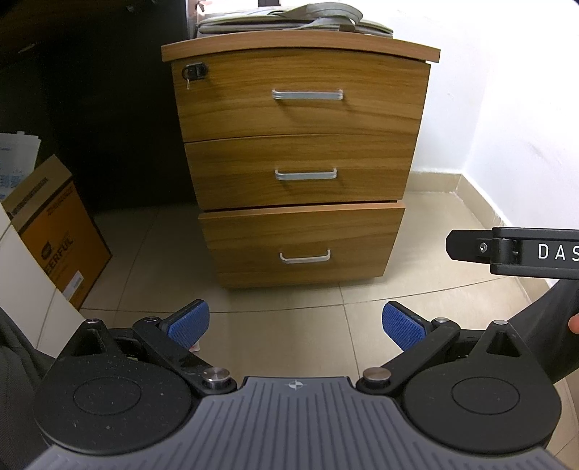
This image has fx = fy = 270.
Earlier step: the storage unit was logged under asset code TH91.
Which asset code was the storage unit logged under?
TH91
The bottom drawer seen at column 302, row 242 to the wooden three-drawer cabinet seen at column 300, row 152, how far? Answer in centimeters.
18.7
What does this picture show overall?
A gripper with blue pads faces a wood-finish drawer cabinet on a tiled floor, with a cardboard box off to the left.
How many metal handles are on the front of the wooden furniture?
Three handles
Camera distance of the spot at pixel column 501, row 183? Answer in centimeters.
79.0
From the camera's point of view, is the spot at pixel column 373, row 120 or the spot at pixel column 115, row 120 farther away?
spot at pixel column 115, row 120
